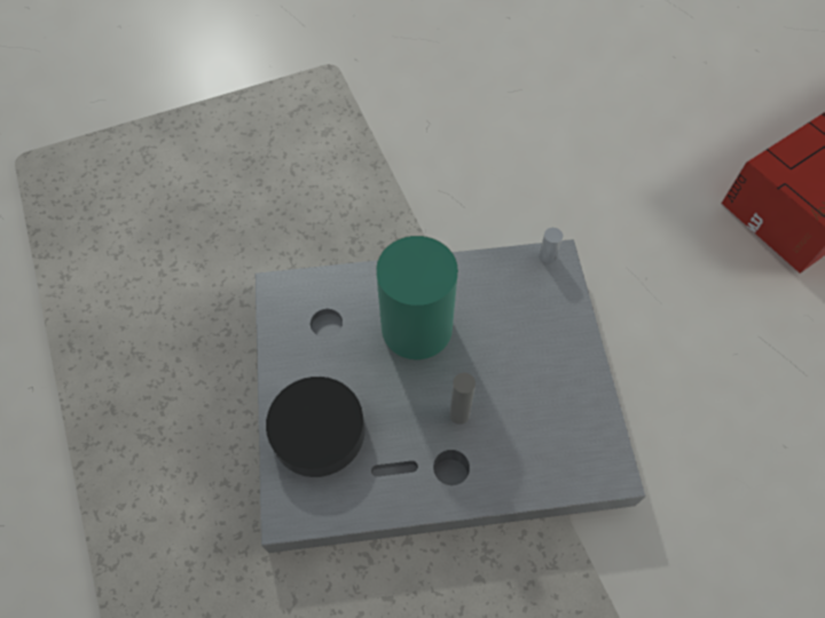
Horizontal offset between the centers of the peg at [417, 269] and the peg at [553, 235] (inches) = 3.8 inches
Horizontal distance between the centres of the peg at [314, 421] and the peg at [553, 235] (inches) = 7.0 inches
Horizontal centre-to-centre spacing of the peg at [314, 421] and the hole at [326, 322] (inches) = 2.6 inches
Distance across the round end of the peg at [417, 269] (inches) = 1.7 inches
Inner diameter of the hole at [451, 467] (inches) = 0.8 inches
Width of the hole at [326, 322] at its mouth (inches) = 0.8 inches
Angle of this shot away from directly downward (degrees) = 29°
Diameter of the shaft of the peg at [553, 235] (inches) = 0.4 inches
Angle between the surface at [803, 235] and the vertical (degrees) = 0°
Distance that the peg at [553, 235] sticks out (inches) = 0.9 inches
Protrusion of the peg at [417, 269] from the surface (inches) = 2.6 inches
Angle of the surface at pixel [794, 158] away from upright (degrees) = 90°
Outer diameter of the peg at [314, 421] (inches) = 2.0 inches
